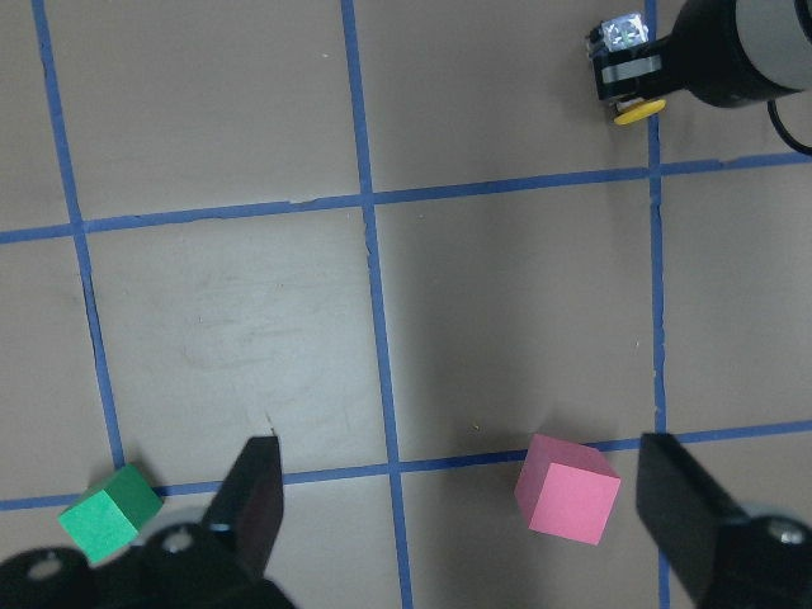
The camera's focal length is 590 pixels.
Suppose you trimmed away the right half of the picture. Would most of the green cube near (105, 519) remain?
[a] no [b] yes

b

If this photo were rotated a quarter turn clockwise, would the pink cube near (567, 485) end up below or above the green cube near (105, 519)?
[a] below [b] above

a

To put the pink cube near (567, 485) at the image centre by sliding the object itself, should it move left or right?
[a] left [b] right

a

